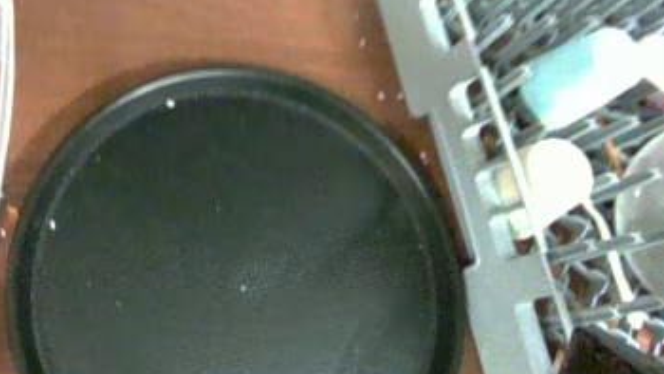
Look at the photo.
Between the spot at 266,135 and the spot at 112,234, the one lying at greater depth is the spot at 266,135.
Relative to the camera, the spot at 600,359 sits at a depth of 9.1 cm.
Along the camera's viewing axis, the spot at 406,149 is 59.4 cm out.
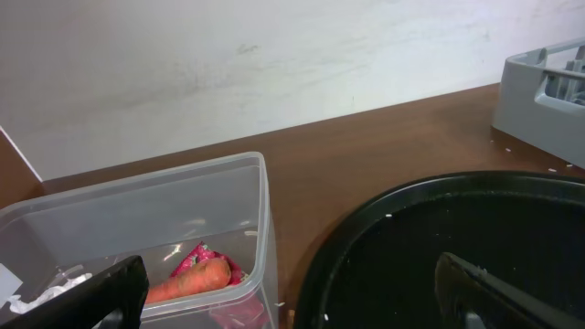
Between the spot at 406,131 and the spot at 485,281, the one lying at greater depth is the spot at 406,131.
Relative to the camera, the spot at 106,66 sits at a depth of 54.6 cm.
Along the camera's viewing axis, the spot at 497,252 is 27.1 cm out.
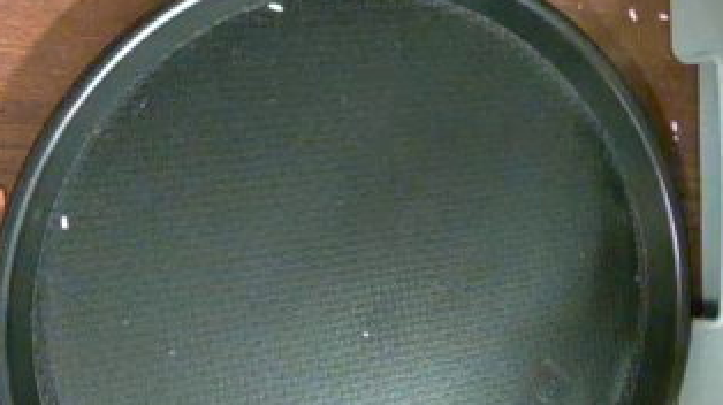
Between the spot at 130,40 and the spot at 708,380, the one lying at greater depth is the spot at 708,380.
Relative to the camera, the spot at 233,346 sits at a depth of 35.5 cm.
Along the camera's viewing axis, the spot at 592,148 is 42.1 cm out.
